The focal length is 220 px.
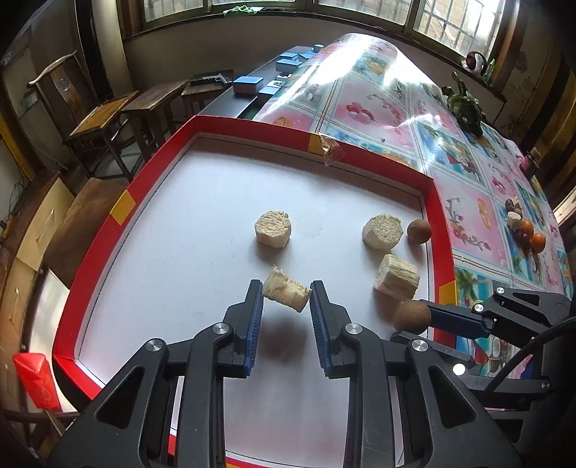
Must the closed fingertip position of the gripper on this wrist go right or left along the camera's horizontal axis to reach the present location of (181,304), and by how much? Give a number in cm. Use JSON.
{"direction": "left", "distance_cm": 6.8}

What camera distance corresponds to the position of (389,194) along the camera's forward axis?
202 mm

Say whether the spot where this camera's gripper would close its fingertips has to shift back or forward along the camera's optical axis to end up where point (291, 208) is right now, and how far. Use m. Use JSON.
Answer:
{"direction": "forward", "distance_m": 0.047}

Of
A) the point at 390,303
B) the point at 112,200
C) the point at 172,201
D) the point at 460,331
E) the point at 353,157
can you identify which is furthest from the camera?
the point at 112,200

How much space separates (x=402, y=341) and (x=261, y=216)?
0.123 m

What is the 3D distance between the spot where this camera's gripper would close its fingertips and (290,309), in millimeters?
13

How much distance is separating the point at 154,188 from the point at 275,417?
202 millimetres

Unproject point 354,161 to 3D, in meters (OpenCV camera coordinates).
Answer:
(0.067, -0.073, 0.202)

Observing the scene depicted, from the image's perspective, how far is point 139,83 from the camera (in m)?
1.153

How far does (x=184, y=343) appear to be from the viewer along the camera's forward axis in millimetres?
71

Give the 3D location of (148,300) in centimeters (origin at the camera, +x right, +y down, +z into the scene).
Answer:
(-9.5, 4.5, 12.8)

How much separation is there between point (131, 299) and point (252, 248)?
0.099m

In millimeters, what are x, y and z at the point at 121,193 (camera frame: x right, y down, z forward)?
(-513, -132, 549)

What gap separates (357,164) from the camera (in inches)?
8.00

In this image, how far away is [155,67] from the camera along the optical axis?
1065 mm

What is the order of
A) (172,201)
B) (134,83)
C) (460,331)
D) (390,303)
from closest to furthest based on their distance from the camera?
(460,331) → (390,303) → (172,201) → (134,83)

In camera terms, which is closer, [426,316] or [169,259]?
[426,316]

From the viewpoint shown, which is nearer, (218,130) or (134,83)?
(218,130)

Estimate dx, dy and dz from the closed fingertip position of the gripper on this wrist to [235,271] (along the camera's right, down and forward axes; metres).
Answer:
(-0.034, -0.010, 0.015)

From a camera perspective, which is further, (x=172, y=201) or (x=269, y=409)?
(x=172, y=201)

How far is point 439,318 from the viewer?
107 millimetres

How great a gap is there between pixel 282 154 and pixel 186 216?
0.111 meters

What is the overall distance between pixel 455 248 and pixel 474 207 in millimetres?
101

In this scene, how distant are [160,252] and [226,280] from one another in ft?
0.189

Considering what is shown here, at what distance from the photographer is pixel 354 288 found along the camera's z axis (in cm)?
14.6

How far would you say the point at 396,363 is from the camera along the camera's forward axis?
62mm

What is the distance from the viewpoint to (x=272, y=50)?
984 millimetres
